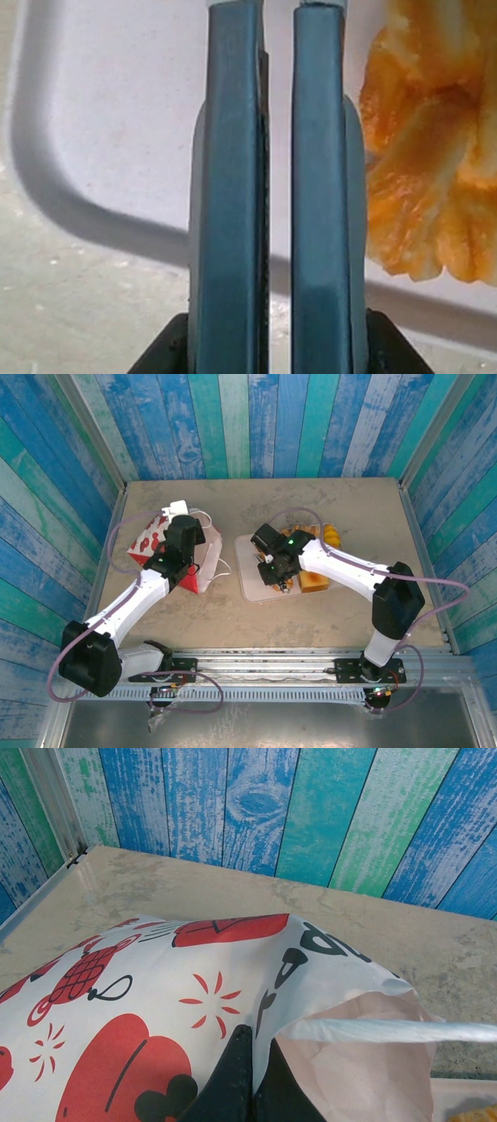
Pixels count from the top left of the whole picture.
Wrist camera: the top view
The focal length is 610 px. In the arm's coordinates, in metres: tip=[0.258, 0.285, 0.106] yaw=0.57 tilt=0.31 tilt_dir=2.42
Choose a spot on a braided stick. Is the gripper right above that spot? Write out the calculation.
Braided stick: pixel (494, 63)
Spot straight below the gripper: (279, 343)
Error right in the image ≈ 0.049 m
Error up in the image ≈ 0.039 m
Image right, in the arm's axes = (cos(yaw), sin(yaw)) = (cos(0.57), sin(0.57)) = (0.842, 0.540)
Image up, in the arm's axes = (-sin(yaw), cos(yaw)) = (-0.540, 0.842)
Move = error right · image right + error up · image up = 0.049 · (0.842, 0.540) + 0.039 · (-0.540, 0.842) = (0.020, 0.059) m
Target = tip + move = (0.258, 0.285) + (0.020, 0.059) = (0.278, 0.344) m
Length of the move = √(0.020² + 0.059²) = 0.062 m
Lined up (within 0.02 m)? 0.062 ≥ 0.02, so no
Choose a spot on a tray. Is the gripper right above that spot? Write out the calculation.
Tray: pixel (125, 79)
Spot straight below the gripper: (279, 343)
Error right in the image ≈ -0.056 m
Error up in the image ≈ 0.033 m
Image right, in the arm's axes = (cos(yaw), sin(yaw)) = (cos(0.57), sin(0.57)) = (0.842, 0.540)
Image up, in the arm's axes = (-sin(yaw), cos(yaw)) = (-0.540, 0.842)
Move = error right · image right + error up · image up = -0.056 · (0.842, 0.540) + 0.033 · (-0.540, 0.842) = (-0.065, -0.002) m
Target = tip + move = (0.258, 0.285) + (-0.065, -0.002) = (0.193, 0.283) m
Length of the move = √((-0.065)² + (-0.002)²) = 0.065 m
Lined up (within 0.02 m)? 0.065 ≥ 0.02, so no
